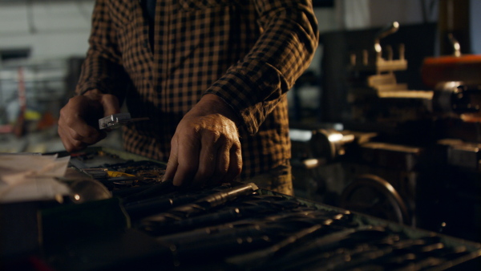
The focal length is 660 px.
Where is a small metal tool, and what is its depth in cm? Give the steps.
Pixel: (117, 120)
Endpoints: (99, 123), (147, 117)
Span in the image = √((147 - 99)² + (123 - 117)²) = 48 px
Real span ≈ 7.9 cm
Depth = focal length · real span / span in the image = 660 · 7.9 / 48 = 108.6 cm
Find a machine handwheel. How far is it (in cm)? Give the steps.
Pixel: (374, 199)
Endpoints: (345, 187), (408, 213)
Span in the image = √((408 - 345)² + (213 - 187)²) = 68 px
Real span ≈ 17.1 cm
Depth = focal length · real span / span in the image = 660 · 17.1 / 68 = 166.0 cm
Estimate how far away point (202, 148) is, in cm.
94.6
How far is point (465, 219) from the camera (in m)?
1.675
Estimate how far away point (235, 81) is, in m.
1.052
